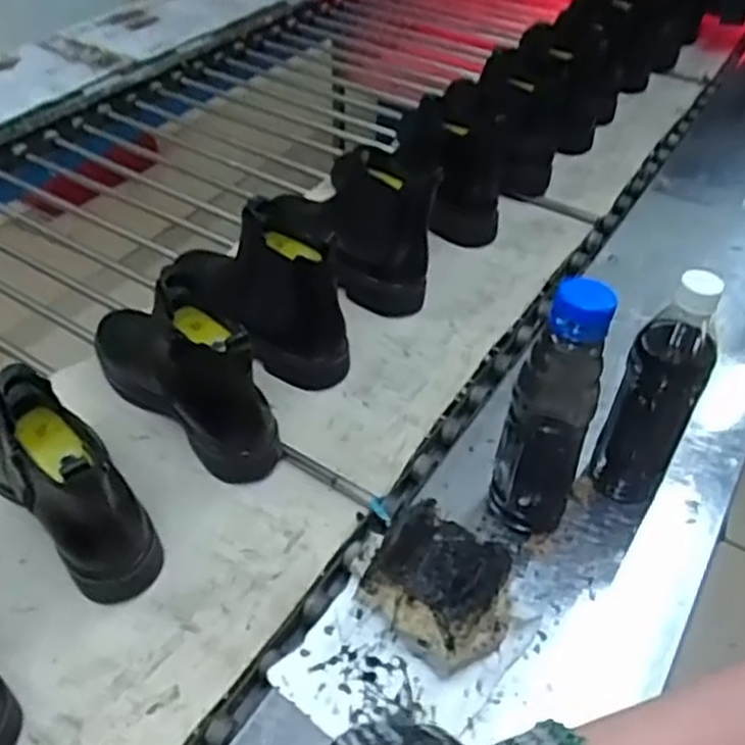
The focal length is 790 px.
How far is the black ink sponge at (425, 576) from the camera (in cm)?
55.5
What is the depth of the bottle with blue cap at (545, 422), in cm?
59.2
